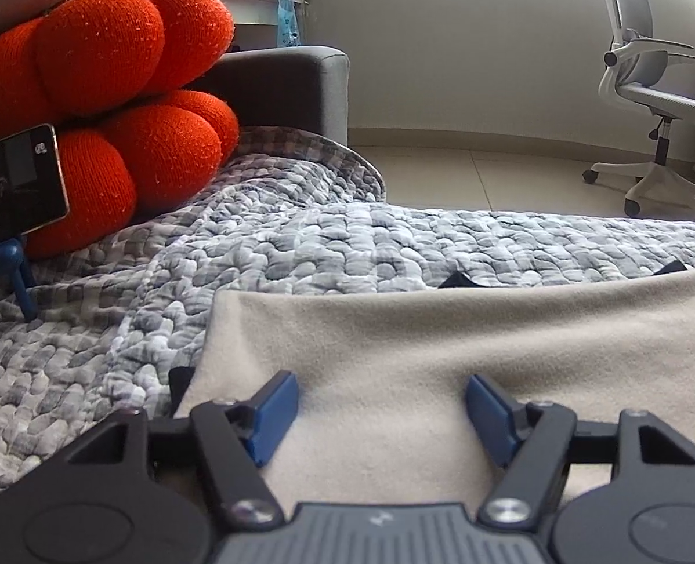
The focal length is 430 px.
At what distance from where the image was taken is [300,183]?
0.460m

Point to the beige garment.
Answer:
(502, 362)

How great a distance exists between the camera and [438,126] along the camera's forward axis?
1.944 metres

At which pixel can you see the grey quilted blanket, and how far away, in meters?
(328, 234), 0.283 meters

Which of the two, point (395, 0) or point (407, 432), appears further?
point (395, 0)

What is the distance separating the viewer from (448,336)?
0.174 metres

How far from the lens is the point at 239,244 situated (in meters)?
0.274

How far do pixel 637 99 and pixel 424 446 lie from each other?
5.338ft

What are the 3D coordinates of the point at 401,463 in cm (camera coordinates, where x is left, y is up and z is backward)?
(-1.6, -5.6, -12.6)

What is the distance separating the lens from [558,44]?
1635 mm

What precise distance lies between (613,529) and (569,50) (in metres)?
2.190

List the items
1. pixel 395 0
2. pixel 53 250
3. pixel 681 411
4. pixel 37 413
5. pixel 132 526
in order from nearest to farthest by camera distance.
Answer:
pixel 132 526 → pixel 681 411 → pixel 37 413 → pixel 53 250 → pixel 395 0

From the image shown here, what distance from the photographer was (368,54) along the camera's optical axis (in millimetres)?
1814

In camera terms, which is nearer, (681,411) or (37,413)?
(681,411)

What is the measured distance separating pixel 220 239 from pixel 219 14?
259mm

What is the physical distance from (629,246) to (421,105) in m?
1.813

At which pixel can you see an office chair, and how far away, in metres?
[659, 96], 1.137 metres

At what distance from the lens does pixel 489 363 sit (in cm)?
15.7

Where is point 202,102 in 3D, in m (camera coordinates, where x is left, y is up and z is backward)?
(0.165, 0.200, -0.439)

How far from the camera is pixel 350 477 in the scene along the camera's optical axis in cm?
12.4
